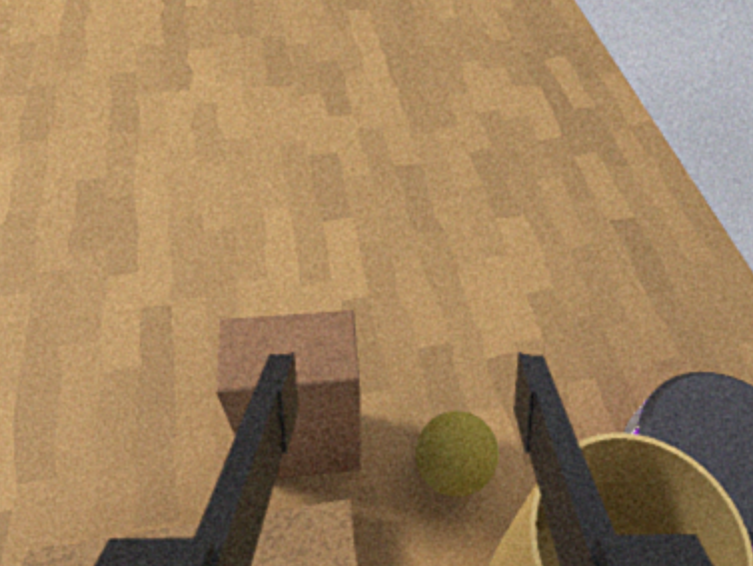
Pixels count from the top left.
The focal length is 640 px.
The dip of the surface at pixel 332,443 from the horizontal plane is 90°.
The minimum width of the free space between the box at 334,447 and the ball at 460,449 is 2.6 cm.
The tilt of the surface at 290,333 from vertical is 90°.
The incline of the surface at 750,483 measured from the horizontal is 0°.
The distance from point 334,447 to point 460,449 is 5.6 cm.
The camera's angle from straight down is 36°.
